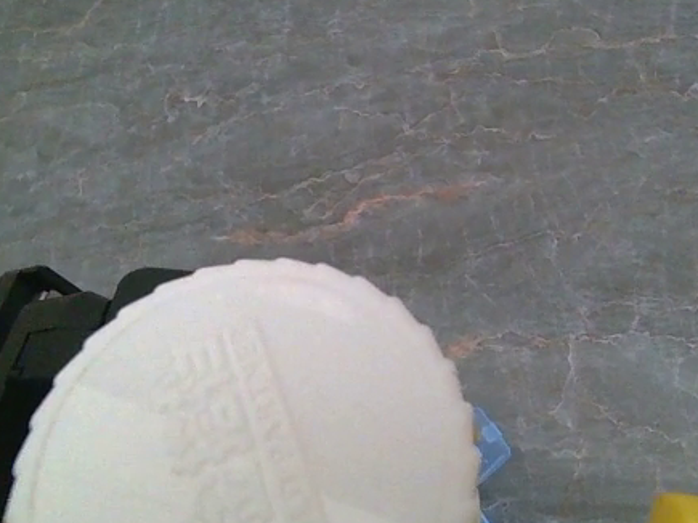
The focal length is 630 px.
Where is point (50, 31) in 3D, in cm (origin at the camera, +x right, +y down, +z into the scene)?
(-25.4, -19.7, 57.1)

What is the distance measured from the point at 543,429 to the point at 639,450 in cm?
4.9

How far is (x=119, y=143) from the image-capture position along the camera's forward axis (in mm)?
495

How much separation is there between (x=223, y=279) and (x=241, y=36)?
0.469 meters

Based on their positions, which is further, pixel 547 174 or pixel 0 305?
pixel 547 174

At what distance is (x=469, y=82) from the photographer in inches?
16.13

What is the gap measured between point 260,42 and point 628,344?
1.116ft

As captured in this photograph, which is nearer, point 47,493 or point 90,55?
point 47,493

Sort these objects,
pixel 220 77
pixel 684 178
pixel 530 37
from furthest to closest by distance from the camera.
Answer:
pixel 220 77
pixel 530 37
pixel 684 178

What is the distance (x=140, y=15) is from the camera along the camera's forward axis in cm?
53.9

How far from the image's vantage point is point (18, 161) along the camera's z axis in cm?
52.6

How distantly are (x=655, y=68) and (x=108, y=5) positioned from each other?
0.443 m

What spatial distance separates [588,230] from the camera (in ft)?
1.143

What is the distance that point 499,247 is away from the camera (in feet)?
1.190

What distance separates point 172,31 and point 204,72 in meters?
0.059

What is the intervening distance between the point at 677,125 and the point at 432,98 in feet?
0.502

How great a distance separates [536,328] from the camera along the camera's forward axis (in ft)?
1.112

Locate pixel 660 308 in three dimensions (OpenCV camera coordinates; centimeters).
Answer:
(16.6, 2.5, 32.0)

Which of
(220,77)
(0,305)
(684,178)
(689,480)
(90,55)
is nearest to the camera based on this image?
(0,305)

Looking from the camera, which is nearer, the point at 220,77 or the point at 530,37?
the point at 530,37

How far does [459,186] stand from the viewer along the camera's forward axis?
0.386 metres

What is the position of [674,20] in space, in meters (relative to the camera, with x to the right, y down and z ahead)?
(0.202, -0.150, 0.376)

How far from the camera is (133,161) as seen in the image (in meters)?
0.484
